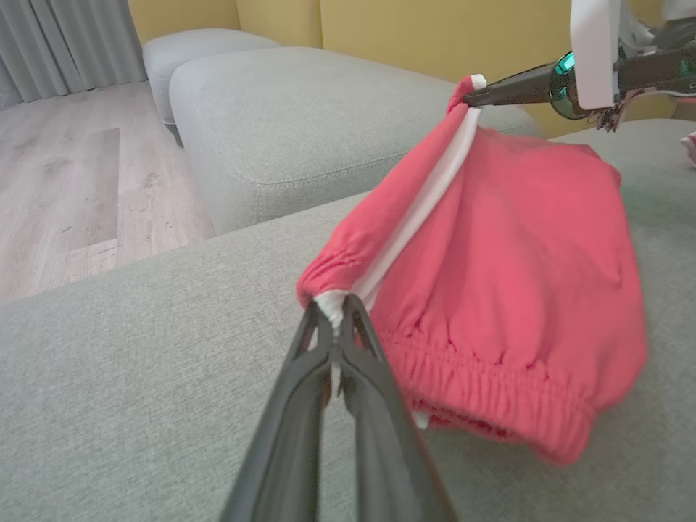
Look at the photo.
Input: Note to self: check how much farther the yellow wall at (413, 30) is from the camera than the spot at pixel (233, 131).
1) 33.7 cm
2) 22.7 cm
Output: 1) 33.7 cm
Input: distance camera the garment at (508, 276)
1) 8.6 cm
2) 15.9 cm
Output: 2) 15.9 cm
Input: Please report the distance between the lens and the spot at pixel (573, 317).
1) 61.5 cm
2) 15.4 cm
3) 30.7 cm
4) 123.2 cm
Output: 2) 15.4 cm
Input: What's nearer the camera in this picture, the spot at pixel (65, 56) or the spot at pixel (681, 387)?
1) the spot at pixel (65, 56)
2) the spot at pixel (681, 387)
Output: 2) the spot at pixel (681, 387)
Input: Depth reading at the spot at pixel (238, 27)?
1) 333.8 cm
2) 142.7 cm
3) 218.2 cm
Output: 3) 218.2 cm
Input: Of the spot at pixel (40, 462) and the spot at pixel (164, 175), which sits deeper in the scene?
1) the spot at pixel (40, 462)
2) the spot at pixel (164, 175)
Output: 2) the spot at pixel (164, 175)
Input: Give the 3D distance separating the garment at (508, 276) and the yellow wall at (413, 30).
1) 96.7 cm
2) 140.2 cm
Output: 1) 96.7 cm
